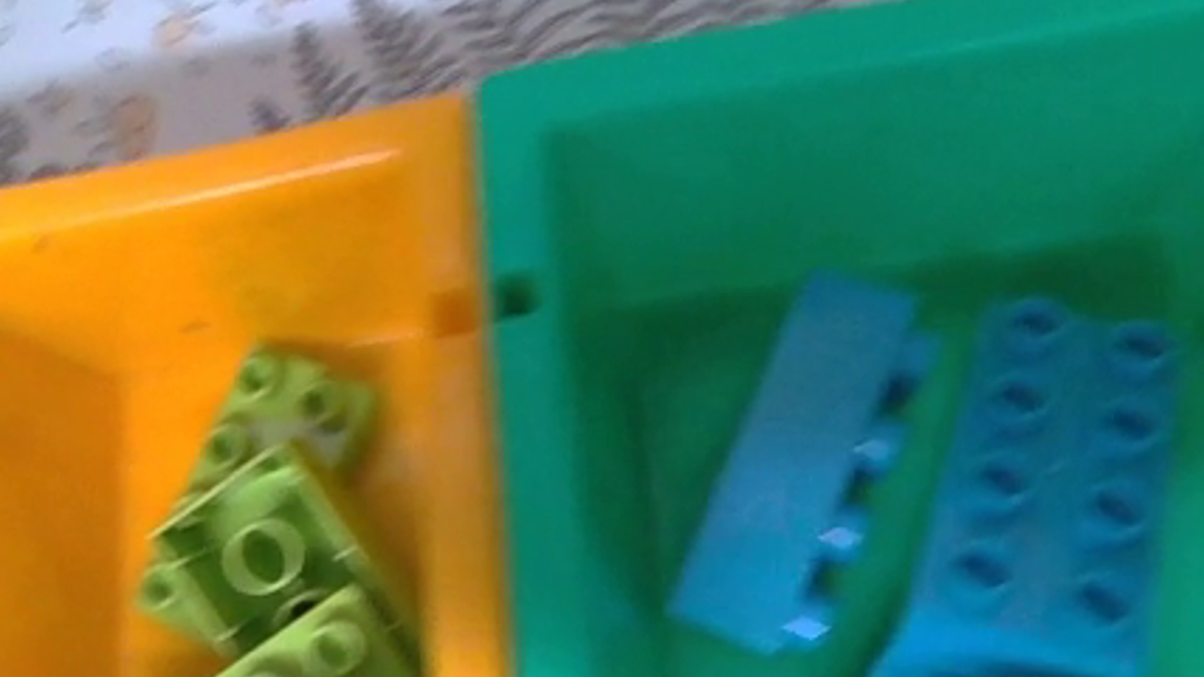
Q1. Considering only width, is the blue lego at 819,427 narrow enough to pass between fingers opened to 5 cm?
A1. yes

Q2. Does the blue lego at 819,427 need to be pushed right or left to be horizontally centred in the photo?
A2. left

